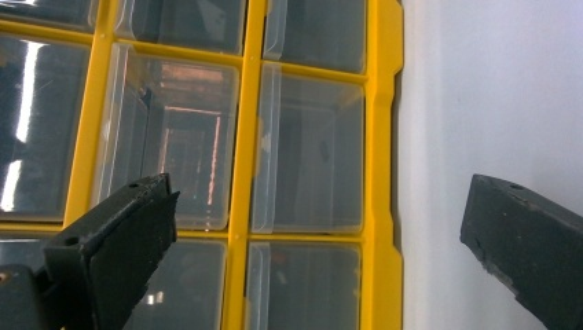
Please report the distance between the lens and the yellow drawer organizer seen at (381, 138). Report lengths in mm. 220 mm
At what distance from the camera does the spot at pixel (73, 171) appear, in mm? 176 mm
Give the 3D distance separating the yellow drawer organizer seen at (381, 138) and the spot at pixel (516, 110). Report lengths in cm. 9.2 cm
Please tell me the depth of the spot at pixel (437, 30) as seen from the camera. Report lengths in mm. 193 mm
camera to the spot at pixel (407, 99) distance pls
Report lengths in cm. 21.9 cm
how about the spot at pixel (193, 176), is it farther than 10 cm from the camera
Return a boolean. True
